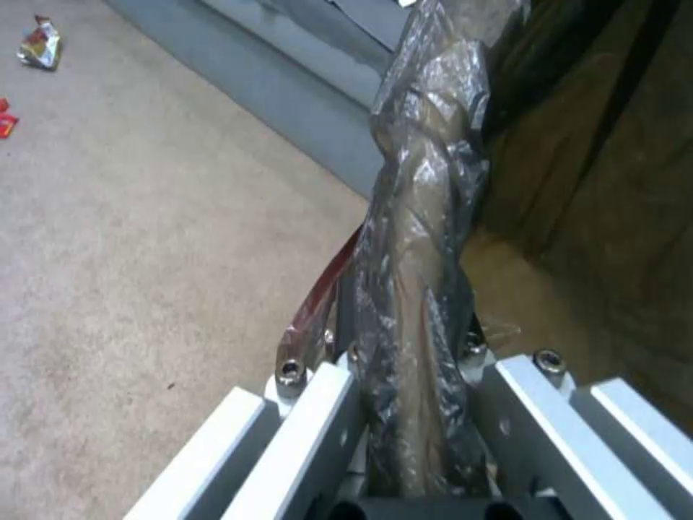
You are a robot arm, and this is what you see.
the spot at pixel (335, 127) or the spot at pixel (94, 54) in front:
The spot at pixel (335, 127).
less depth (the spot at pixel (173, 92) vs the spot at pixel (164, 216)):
The spot at pixel (164, 216).
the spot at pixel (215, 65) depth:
103 centimeters.
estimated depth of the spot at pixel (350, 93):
76 centimeters.
